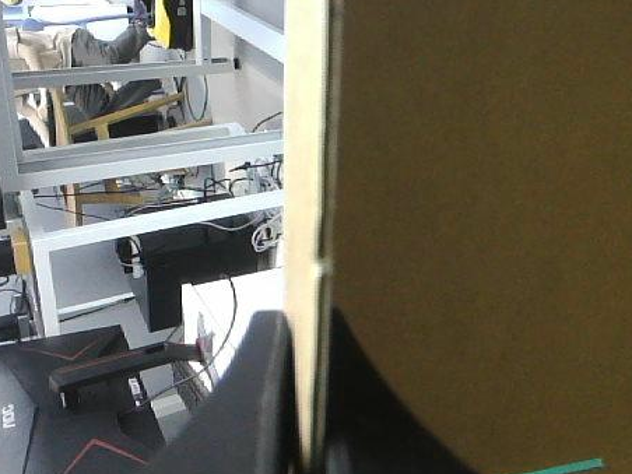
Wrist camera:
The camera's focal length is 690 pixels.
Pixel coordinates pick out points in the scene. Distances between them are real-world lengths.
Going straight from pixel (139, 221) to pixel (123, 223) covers 46mm.
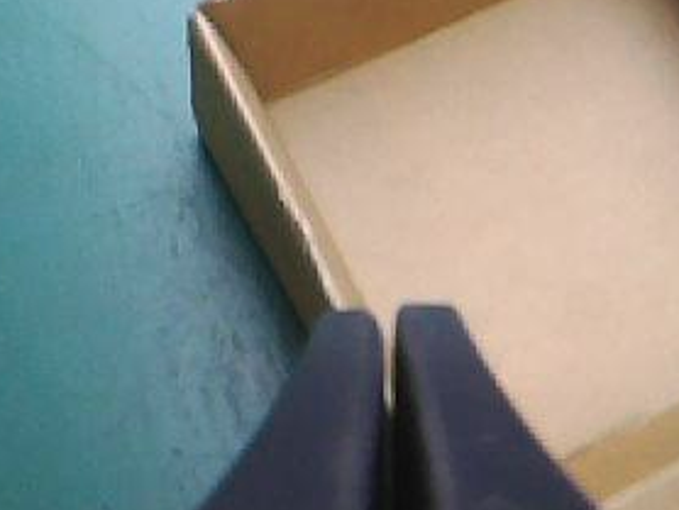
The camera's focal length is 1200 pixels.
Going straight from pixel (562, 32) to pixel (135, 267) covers 198mm.
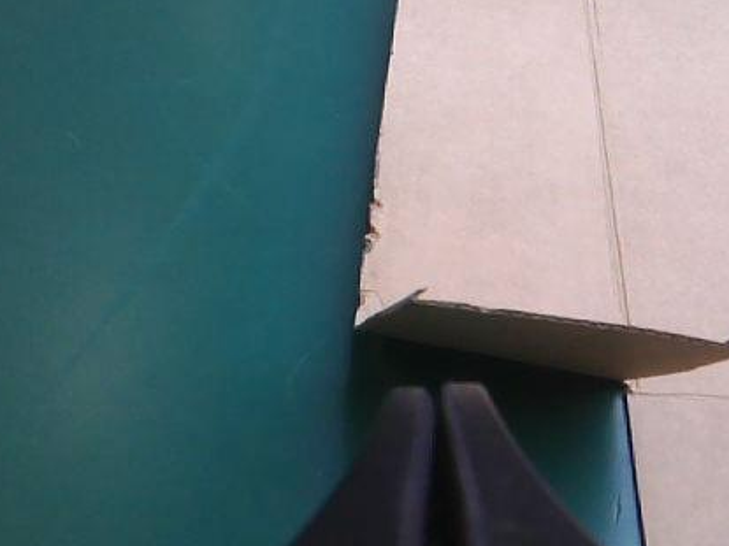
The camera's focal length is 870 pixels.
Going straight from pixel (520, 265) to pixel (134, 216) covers 145mm.
